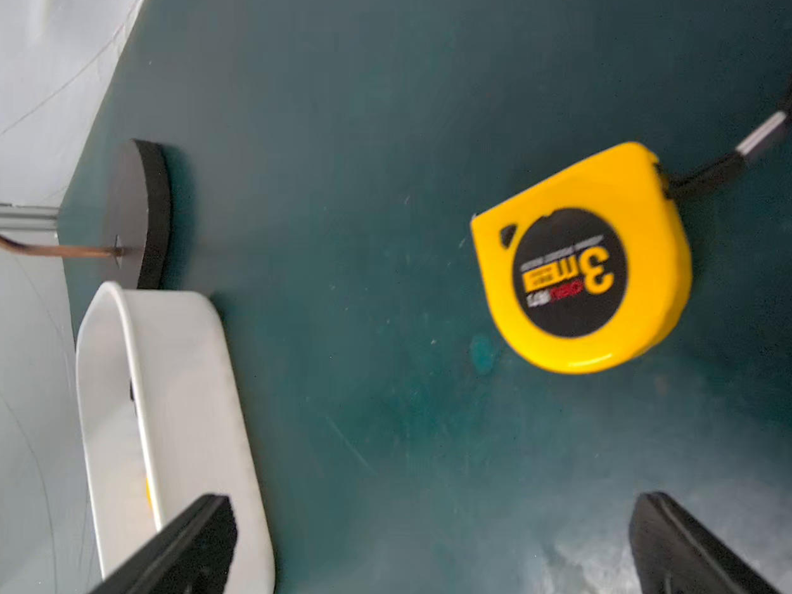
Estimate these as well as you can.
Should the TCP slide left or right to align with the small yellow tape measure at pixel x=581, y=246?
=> right
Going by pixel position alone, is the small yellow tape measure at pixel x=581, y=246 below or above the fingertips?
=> above
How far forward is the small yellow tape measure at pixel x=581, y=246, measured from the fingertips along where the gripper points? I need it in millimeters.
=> 49 millimeters
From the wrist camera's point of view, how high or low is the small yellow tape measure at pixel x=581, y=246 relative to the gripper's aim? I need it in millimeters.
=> up 43 millimeters
